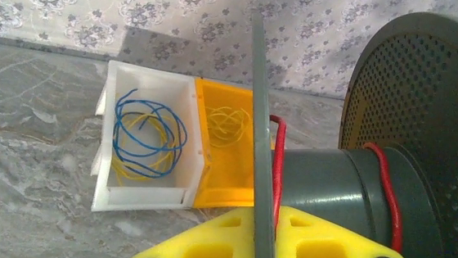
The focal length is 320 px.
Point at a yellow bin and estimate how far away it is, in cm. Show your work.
Location: (226, 181)
Endpoints: (223, 83), (223, 205)
Apparent span = 205 - 83 = 122 px
True span: about 18.4 cm
Depth = focal length * true span / apparent span = 320 * 18.4 / 122 = 48.3 cm
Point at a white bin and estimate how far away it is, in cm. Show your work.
Location: (173, 191)
Endpoints: (148, 69), (148, 208)
Apparent span = 208 - 69 = 139 px
True span: about 18.4 cm
Depth = focal length * true span / apparent span = 320 * 18.4 / 139 = 42.4 cm
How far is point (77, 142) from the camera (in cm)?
41.6
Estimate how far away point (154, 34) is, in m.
0.510
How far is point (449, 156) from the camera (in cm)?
10.4
